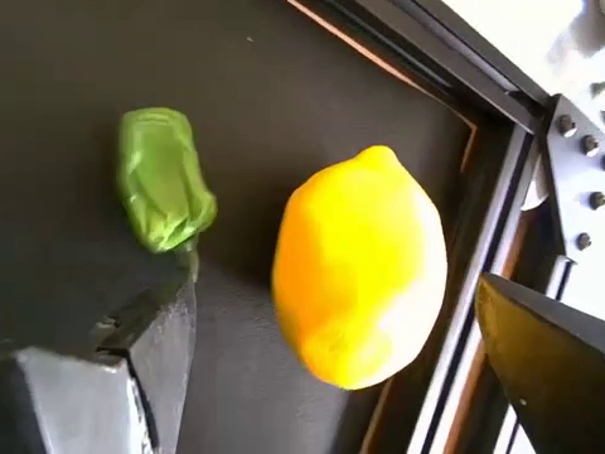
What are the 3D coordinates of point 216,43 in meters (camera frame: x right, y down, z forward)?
(-0.027, -0.057, 0.128)

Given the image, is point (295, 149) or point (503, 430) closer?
point (295, 149)

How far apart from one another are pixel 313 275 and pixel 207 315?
4.5 cm

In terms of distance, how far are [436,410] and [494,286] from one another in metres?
0.108

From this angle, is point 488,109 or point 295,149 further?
point 488,109

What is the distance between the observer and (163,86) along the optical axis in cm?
12.2

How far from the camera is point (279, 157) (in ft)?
0.461

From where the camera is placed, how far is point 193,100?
126 mm

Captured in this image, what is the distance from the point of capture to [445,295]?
0.567 feet

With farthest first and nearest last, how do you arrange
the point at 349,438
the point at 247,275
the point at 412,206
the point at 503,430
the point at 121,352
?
1. the point at 503,430
2. the point at 349,438
3. the point at 247,275
4. the point at 412,206
5. the point at 121,352

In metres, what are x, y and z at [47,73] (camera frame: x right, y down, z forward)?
(-0.068, -0.041, 0.110)

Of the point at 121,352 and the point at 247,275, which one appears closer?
the point at 121,352

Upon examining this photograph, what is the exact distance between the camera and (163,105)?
0.123 metres

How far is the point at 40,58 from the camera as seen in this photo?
0.109 m

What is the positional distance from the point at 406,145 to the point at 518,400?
0.349 ft

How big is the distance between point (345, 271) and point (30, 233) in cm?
8.6

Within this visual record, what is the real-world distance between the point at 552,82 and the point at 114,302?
0.216 m

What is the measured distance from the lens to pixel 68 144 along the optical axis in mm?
114

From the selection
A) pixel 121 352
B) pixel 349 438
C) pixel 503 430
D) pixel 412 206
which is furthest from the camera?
pixel 503 430

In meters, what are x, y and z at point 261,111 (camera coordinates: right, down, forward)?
(-0.013, -0.038, 0.136)

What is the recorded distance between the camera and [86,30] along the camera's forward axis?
4.45 inches

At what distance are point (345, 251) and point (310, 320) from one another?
0.022 meters

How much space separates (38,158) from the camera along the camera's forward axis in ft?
0.366
